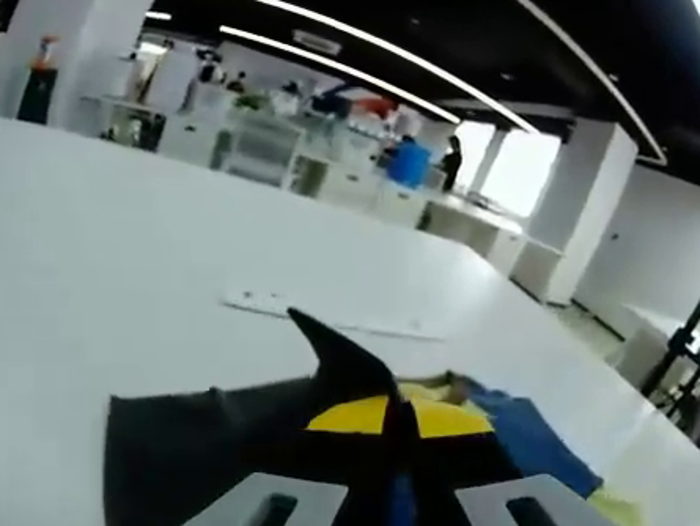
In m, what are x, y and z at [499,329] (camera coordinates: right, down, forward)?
(0.260, 0.120, 0.537)

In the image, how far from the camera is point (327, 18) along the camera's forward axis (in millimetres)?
3898

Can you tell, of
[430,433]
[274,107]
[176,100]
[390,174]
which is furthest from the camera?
[274,107]

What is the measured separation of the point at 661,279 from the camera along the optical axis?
298.2 cm

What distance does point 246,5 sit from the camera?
419.3cm

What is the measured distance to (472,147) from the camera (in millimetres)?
5748

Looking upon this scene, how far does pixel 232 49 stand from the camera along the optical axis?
5.346 meters

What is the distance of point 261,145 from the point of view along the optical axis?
6.559ft

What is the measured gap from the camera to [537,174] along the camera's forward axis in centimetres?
479.2

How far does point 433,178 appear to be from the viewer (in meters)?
3.620

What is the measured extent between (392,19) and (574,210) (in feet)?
11.470

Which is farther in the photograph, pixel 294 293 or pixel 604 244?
pixel 604 244

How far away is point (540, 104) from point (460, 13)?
2262mm

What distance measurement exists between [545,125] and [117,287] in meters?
6.138

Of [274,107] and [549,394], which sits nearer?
[549,394]

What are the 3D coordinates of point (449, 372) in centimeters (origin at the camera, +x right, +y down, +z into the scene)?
(11.1, 12.7, 35.8)

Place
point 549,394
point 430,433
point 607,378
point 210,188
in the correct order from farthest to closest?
point 210,188 > point 607,378 > point 549,394 > point 430,433

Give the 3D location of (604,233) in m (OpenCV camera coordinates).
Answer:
(3.821, -0.434, 3.968)

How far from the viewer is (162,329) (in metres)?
0.269

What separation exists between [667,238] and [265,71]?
24.504 feet

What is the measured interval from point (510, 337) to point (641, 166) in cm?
527.1

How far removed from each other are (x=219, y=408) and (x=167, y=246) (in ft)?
0.889

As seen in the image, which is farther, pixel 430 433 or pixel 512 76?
pixel 512 76
